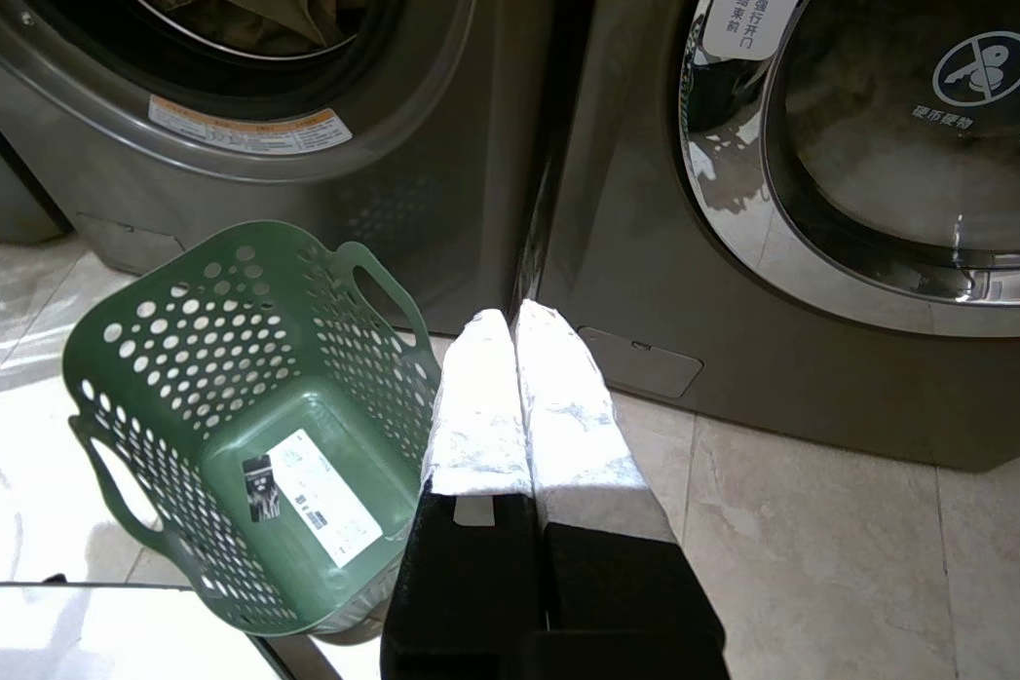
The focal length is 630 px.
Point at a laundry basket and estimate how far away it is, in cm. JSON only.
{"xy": [245, 429], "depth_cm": 88.8}
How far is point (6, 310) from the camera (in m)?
0.989
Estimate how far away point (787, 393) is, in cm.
80.6
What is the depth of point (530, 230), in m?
0.751
